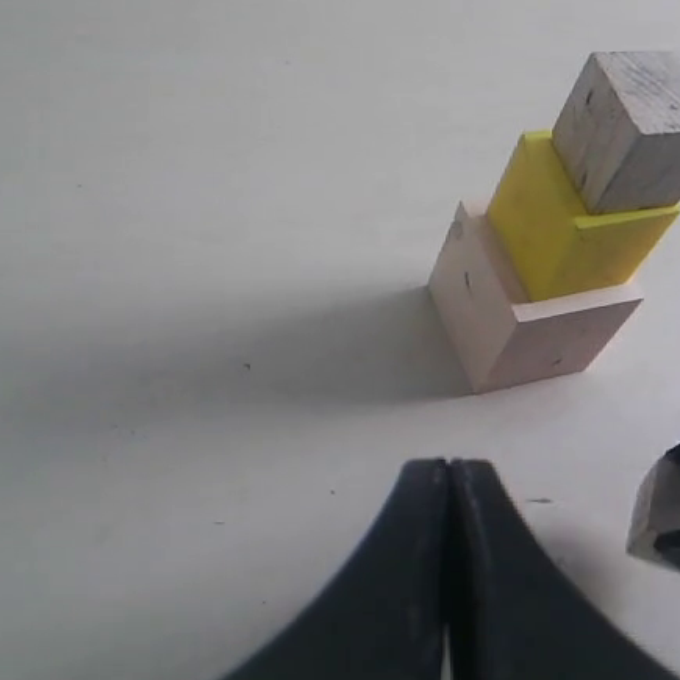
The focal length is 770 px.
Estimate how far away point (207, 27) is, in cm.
56.2
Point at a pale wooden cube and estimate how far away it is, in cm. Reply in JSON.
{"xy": [510, 340], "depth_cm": 39.4}
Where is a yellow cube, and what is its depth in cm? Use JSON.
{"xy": [566, 249], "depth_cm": 35.6}
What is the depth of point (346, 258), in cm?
47.5
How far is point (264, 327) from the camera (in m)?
0.43
